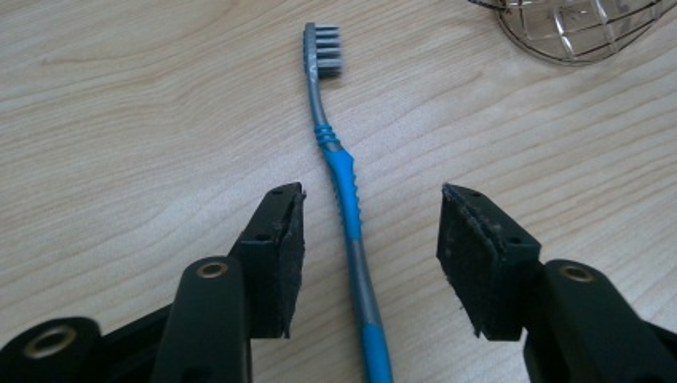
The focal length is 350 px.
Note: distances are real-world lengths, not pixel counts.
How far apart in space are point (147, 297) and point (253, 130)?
81mm

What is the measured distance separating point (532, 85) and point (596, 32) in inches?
1.60

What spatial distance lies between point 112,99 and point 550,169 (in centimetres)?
20.1

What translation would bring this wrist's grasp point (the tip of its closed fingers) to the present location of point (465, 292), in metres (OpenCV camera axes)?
(0.022, 0.019, -0.026)

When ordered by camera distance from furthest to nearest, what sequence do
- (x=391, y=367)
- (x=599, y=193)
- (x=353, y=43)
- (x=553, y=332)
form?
(x=353, y=43)
(x=599, y=193)
(x=391, y=367)
(x=553, y=332)

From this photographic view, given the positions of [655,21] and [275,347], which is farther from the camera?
[655,21]

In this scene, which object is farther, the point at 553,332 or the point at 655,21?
the point at 655,21

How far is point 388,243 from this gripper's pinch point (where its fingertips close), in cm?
3.3

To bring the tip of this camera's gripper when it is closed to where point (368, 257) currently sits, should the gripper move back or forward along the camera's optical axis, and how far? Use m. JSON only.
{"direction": "forward", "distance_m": 0.026}

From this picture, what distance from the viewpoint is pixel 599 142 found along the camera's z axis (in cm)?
15.4

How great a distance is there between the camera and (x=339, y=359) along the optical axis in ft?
0.416

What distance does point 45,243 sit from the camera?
0.139 meters

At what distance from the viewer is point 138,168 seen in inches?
5.87

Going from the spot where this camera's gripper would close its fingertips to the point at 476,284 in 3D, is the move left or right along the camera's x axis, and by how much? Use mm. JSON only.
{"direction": "right", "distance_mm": 22}

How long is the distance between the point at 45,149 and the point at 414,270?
16.8cm

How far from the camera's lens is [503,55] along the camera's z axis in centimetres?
16.9

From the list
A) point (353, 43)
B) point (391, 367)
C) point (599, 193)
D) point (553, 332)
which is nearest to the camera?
point (553, 332)

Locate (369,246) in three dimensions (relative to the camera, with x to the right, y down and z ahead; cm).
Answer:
(1.3, 2.2, 14.0)

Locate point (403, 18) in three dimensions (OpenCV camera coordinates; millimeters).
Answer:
(34, -88, 175)

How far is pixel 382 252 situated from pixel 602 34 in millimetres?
150

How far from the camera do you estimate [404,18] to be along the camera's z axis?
0.575ft

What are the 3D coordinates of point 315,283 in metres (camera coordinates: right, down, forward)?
(-0.008, 0.036, 0.135)

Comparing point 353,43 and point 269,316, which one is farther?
point 353,43

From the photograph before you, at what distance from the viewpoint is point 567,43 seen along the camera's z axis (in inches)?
6.54

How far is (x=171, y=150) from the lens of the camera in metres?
0.152

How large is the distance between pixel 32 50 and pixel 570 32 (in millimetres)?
261

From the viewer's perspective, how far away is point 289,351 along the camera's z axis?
0.128 m
